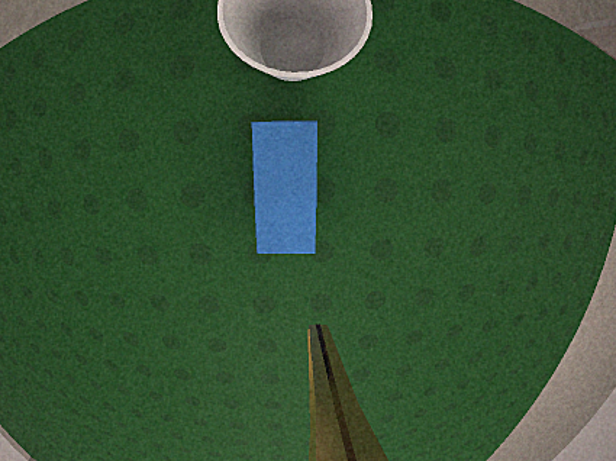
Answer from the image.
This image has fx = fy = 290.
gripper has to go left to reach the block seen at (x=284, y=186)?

Yes

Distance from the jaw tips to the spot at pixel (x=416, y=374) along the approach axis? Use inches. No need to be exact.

5 in

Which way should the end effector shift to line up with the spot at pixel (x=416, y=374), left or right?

Right

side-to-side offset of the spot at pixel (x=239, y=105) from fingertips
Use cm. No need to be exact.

Left: 5 cm

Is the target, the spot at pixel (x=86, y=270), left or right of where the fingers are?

Left

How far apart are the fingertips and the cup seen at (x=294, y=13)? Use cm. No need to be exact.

22 cm

